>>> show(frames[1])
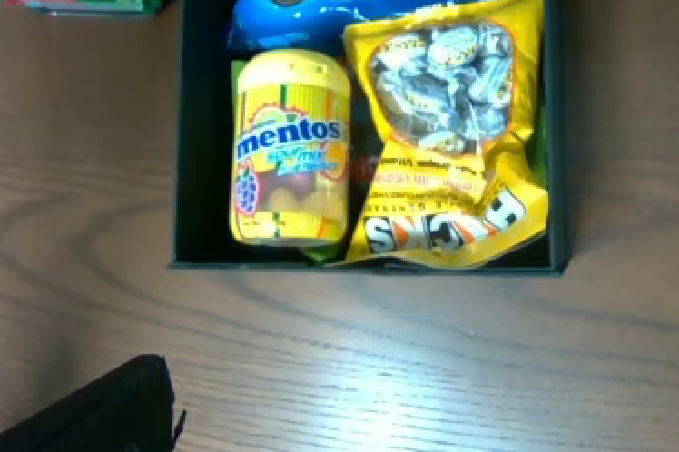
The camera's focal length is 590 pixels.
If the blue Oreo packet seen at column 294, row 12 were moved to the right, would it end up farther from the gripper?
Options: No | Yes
No
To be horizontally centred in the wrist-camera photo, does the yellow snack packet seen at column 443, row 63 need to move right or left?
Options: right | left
left
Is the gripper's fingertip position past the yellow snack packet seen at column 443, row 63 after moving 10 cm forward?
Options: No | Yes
No
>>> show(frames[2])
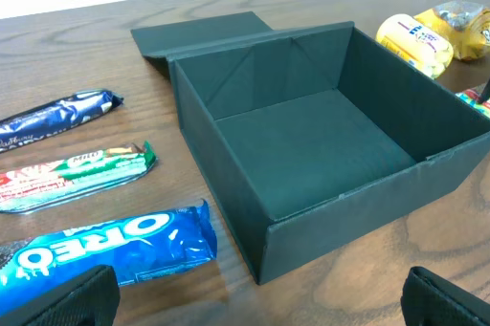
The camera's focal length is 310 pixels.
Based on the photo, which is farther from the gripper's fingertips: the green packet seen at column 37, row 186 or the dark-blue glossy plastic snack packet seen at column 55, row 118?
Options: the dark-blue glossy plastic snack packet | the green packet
the dark-blue glossy plastic snack packet
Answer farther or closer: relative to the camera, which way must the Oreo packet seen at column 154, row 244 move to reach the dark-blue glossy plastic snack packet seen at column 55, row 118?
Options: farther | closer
farther
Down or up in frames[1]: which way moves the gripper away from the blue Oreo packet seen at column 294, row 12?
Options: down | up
down
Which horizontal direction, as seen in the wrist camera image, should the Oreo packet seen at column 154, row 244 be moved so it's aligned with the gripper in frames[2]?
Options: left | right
right
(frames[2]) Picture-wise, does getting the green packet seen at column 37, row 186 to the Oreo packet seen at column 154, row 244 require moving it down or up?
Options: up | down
down
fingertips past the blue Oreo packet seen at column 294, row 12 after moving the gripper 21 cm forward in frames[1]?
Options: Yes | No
No
